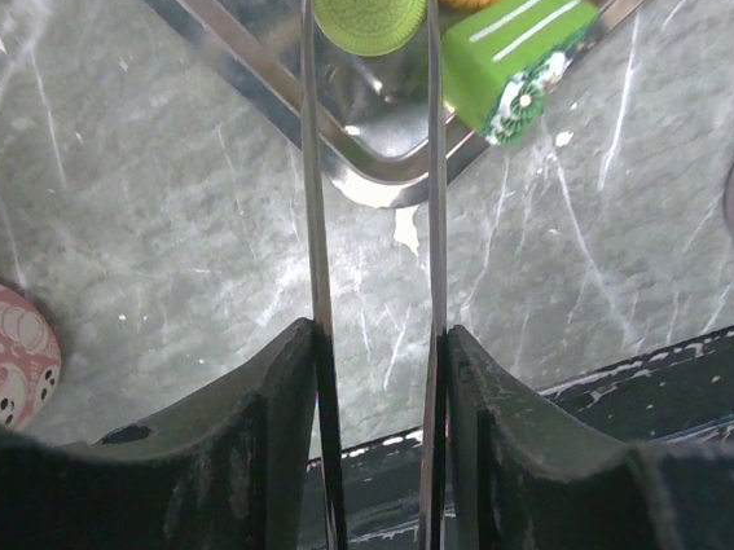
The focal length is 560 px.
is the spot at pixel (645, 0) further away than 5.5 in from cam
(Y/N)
Y
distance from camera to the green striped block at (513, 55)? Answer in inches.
About 8.0 in.
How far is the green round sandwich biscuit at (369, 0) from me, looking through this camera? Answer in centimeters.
15.3 cm or so.
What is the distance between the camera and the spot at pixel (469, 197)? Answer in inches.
The spot at pixel (469, 197) sits about 10.6 in away.
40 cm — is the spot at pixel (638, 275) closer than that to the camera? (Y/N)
Y
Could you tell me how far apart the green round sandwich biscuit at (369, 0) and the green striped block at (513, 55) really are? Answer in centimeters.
It's about 7.4 cm.
